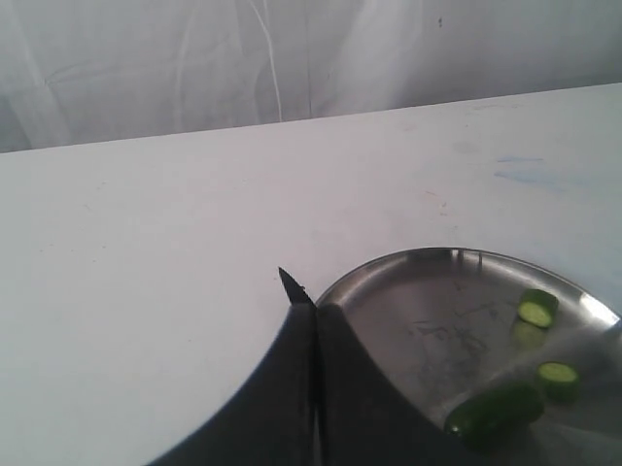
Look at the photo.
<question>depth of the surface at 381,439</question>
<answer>6.5 cm</answer>
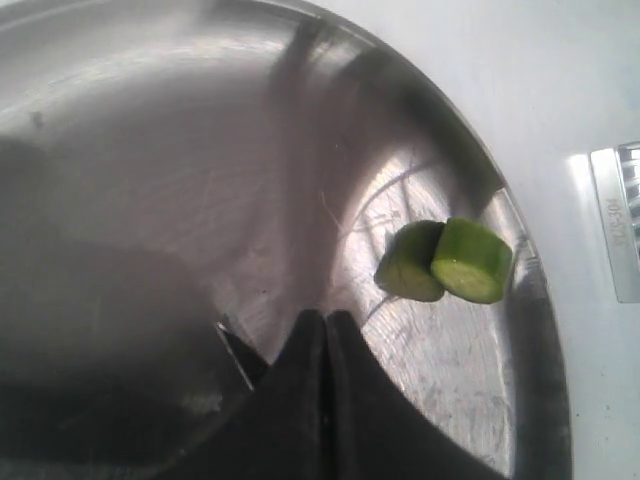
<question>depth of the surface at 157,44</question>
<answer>13.1 cm</answer>
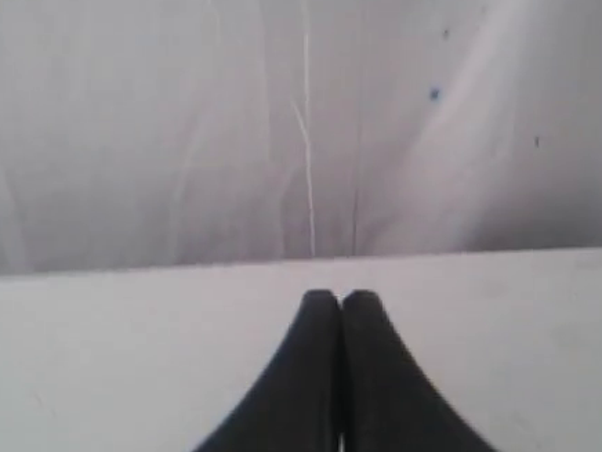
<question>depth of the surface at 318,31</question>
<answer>62.1 cm</answer>
